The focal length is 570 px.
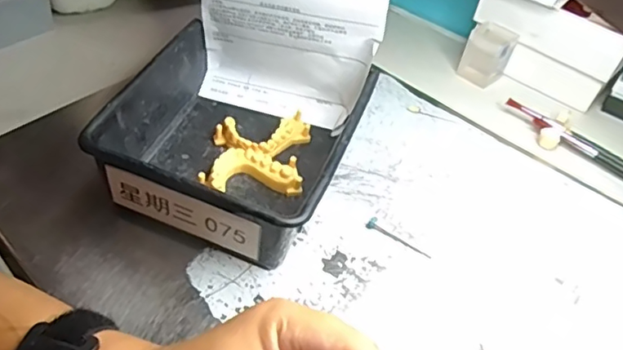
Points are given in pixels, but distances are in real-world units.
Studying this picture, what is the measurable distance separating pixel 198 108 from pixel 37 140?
13.9 centimetres

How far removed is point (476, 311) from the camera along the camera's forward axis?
15.26 inches

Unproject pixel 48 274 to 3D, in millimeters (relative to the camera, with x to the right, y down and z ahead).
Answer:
(-172, 65, 356)

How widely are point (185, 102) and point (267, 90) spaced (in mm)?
74

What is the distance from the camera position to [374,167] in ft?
1.546

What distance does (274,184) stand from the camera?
16.86 inches

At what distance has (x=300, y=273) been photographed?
38.8 centimetres

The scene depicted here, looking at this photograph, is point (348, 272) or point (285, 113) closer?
point (348, 272)

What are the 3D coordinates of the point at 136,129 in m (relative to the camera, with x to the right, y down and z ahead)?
(-0.132, -0.034, 0.413)

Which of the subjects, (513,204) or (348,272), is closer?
(348,272)

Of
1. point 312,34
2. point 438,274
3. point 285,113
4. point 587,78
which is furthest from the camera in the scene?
point 587,78

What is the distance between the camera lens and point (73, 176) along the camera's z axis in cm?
41.1

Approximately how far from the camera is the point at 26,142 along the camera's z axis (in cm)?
43.6

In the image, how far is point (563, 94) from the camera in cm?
56.5

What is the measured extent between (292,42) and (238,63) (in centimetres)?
6.4

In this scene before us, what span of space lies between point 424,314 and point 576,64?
30.4 cm

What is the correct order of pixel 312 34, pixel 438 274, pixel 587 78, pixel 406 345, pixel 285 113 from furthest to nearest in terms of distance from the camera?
1. pixel 587 78
2. pixel 285 113
3. pixel 312 34
4. pixel 438 274
5. pixel 406 345

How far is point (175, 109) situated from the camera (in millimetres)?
464

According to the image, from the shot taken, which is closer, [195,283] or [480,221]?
[195,283]

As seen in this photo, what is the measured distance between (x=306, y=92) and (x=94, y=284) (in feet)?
0.787

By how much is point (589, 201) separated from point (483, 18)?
0.202 metres

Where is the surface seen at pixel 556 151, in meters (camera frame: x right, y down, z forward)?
(0.204, -0.022, 0.515)

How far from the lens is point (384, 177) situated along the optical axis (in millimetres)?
465
